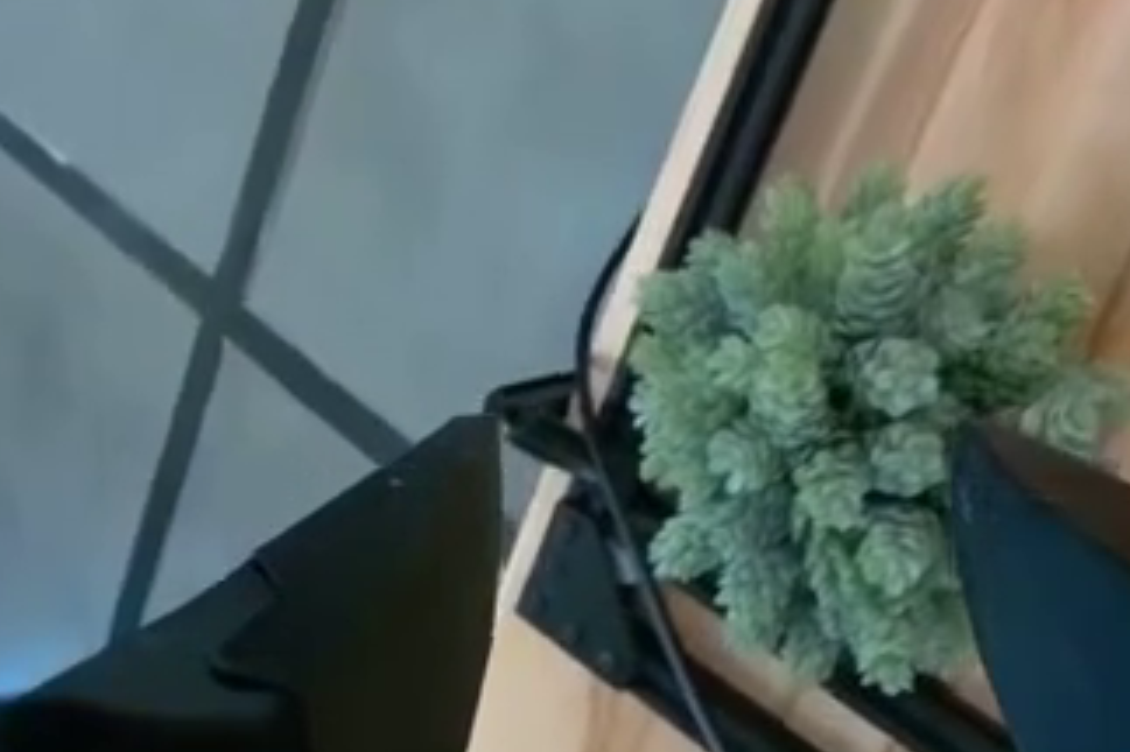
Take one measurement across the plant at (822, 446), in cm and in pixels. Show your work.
Physical size ≈ 14.5 cm
Edge pixels: (721, 606), (982, 196)
Apparent size = sqrt((982 - 721)^2 + (606 - 196)^2) = 486 px
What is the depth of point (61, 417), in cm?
219.2
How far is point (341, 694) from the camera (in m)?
0.06
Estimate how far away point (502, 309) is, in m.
1.58
